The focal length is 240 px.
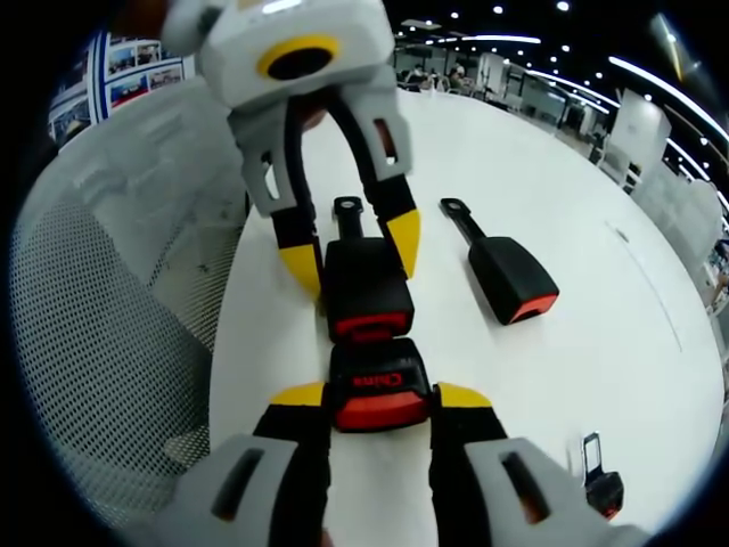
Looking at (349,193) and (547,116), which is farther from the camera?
(547,116)

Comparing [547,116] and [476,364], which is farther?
[547,116]

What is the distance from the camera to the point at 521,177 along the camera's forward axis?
33.5 centimetres

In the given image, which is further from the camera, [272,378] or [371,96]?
[272,378]

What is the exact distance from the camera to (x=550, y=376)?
12.7 cm

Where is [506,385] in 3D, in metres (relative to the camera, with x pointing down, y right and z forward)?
(0.068, 0.086, 0.127)

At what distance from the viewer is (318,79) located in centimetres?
8.2

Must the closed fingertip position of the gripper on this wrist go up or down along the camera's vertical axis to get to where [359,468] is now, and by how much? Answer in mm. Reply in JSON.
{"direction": "down", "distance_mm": 38}

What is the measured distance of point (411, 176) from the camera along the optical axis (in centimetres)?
29.3

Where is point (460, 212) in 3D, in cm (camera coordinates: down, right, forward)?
(-6.8, 9.0, 22.8)

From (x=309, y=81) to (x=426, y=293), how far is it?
153 mm

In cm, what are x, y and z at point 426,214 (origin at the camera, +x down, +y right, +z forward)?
(-6.6, 5.5, 23.6)

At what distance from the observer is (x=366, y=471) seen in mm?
96

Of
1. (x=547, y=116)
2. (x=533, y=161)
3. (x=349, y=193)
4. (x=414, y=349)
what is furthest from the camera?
(x=547, y=116)

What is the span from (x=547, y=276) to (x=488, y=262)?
0.050 metres

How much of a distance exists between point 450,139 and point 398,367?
486 mm

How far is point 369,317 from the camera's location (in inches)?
5.08

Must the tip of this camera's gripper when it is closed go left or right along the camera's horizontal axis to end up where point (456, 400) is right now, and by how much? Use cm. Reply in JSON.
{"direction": "right", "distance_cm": 3.1}

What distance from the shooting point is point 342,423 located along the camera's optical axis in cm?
9.9

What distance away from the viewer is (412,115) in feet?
1.865

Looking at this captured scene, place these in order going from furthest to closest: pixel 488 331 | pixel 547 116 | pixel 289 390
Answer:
pixel 547 116 > pixel 488 331 > pixel 289 390

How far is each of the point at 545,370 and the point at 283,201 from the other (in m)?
0.203

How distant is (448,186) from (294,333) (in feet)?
0.819

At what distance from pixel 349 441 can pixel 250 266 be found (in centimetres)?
15.3

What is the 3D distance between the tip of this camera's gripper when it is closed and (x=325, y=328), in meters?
0.053

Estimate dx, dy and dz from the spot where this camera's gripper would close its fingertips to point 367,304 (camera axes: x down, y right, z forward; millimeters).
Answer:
(-48, -7, 7)

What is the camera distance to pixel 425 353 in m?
0.143
